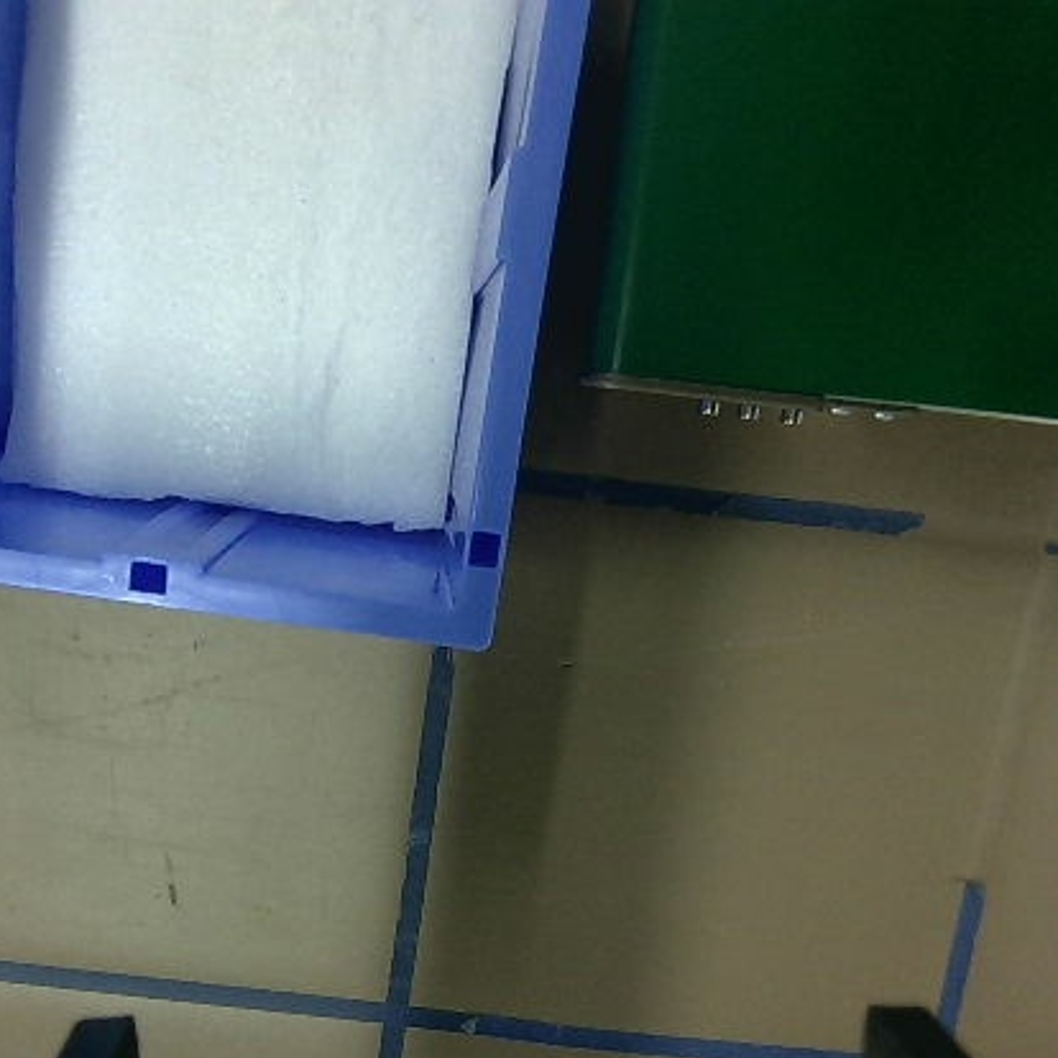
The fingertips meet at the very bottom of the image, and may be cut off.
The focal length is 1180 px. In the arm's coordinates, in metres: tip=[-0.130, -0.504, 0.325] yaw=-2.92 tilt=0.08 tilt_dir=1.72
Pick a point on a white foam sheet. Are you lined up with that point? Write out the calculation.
White foam sheet: at (254, 177)
Spot straight below the gripper: (436, 610)
Error right in the image ≈ -0.065 m
Error up in the image ≈ 0.162 m
Image right, in the arm's axes = (cos(yaw), sin(yaw)) = (cos(-2.92), sin(-2.92)) = (-0.976, -0.220)
Image up, in the arm's axes = (-sin(yaw), cos(yaw)) = (0.220, -0.976)
Move = error right × image right + error up × image up = -0.065 × (-0.976, -0.220) + 0.162 × (0.220, -0.976) = (0.099, -0.144) m
New position = tip + move = (-0.130, -0.504) + (0.099, -0.144) = (-0.031, -0.648) m
Distance to move = √(0.099² + (-0.144)²) = 0.175 m
Lined up (within 0.02 m)? 0.175 ≥ 0.02, so no
